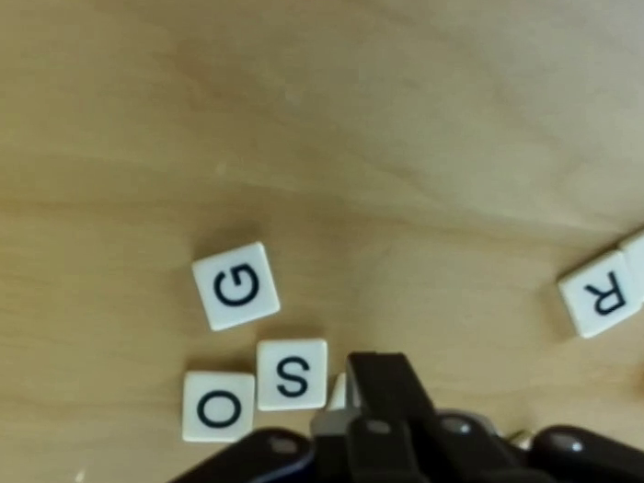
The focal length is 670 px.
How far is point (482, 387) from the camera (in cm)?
19.2
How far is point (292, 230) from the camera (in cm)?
17.3
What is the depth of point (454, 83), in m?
0.17
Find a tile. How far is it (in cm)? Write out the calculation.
Position in the image: (233, 273)
Edge pixels: (201, 298), (271, 276)
Apparent size = √((271 - 201)² + (298 - 276)²) = 73 px
Physical size ≈ 1.9 cm
Depth = focal length × physical size / apparent size = 670 × 1.9 / 73 = 17.4 cm
